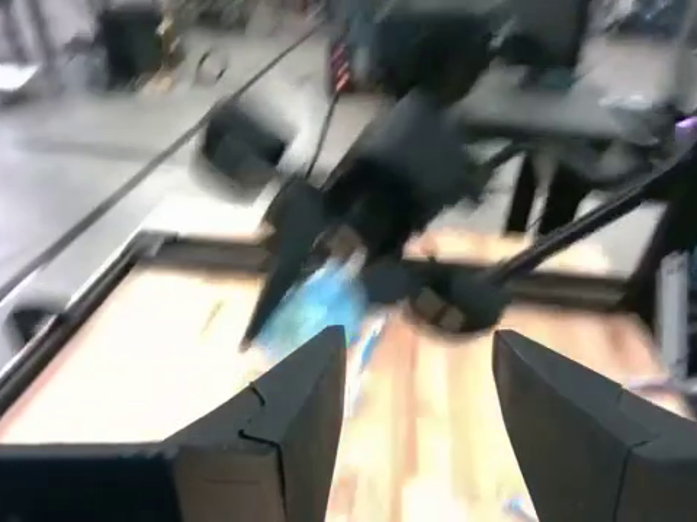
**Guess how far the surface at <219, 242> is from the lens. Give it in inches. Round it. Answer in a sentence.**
The camera is separated from the surface at <219, 242> by 29 in.

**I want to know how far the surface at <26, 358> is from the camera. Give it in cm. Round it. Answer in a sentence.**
The range from the camera to the surface at <26, 358> is 53 cm.

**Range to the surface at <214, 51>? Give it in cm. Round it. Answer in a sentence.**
Looking through the camera, the surface at <214, 51> is about 466 cm away.

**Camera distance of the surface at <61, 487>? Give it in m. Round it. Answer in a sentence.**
The camera sees the surface at <61, 487> at a depth of 0.04 m.

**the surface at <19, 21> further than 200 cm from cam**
yes

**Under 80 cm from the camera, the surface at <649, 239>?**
yes

